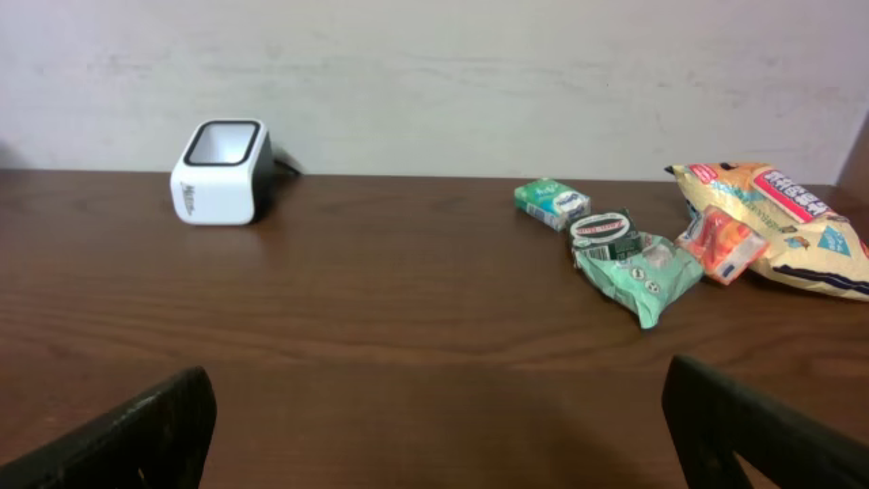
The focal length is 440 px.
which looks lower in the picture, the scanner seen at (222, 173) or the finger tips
the finger tips
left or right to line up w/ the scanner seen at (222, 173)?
left
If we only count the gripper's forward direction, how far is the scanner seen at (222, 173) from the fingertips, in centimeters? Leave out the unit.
37.2
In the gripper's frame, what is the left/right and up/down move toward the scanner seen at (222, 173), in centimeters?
left 22.0, down 5.3
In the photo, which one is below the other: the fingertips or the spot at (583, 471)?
the spot at (583, 471)
